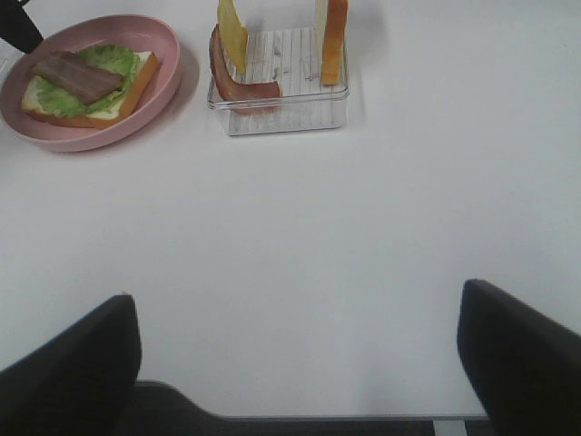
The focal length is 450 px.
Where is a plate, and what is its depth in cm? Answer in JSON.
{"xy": [138, 32], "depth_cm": 55.7}
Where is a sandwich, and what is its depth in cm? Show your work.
Position in the image: (93, 86)
Endpoints: (29, 82), (144, 88)
Size in pixels = sqrt((144 - 29)^2 + (88 - 82)^2) = 115 px
Physical size: about 13.1 cm
Distance = focal length * physical size / size in pixels = 450 * 13.1 / 115 = 51.3 cm
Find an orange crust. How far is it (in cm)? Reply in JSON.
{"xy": [150, 67], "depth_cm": 51.2}
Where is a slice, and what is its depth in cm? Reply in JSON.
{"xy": [328, 58], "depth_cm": 45.5}
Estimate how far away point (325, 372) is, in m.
0.319
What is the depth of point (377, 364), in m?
0.317
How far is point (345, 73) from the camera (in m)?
0.438
